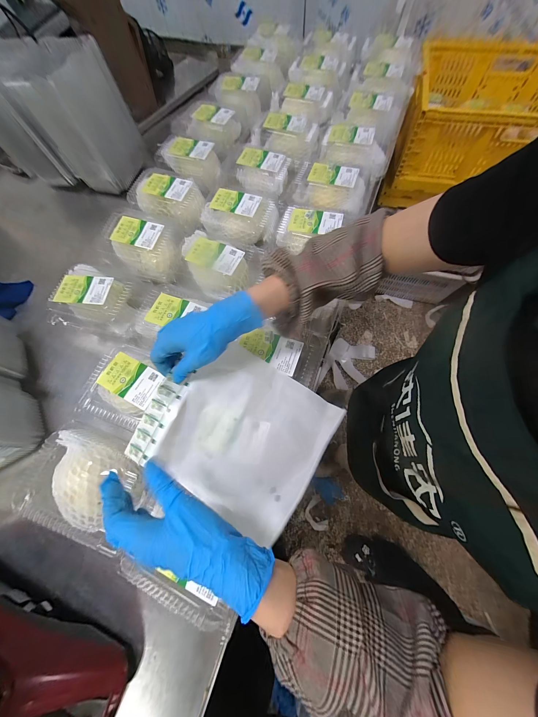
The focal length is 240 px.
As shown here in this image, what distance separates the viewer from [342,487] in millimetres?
1163

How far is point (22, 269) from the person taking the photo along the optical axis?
0.60 meters

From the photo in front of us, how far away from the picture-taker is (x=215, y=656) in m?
0.35

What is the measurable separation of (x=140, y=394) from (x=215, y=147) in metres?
0.62

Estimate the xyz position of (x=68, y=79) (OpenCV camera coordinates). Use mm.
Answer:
(-397, -553, 481)

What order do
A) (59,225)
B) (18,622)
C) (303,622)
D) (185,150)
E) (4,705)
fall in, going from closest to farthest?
(303,622) → (4,705) → (18,622) → (185,150) → (59,225)

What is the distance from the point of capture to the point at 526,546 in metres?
0.15

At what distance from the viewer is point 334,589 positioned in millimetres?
210

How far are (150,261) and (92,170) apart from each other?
370mm

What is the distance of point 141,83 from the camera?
0.76 m

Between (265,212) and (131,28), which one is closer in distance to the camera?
(265,212)

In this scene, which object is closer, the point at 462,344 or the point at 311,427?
the point at 462,344

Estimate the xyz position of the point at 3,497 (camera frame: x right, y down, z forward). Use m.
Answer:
(-0.474, 0.249, 0.433)

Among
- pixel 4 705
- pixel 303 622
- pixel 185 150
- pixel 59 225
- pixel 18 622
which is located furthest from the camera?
pixel 59 225

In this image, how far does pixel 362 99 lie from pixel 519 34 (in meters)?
0.68

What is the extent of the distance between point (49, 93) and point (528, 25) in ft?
4.45

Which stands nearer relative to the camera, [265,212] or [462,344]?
[462,344]

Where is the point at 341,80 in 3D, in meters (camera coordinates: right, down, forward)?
(0.199, -0.759, 0.662)

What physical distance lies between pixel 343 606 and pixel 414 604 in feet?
0.27

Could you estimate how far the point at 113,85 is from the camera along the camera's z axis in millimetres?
590

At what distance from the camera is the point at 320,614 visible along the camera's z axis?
0.20m

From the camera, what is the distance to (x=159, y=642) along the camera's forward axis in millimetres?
362

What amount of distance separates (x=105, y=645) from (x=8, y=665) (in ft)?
0.34
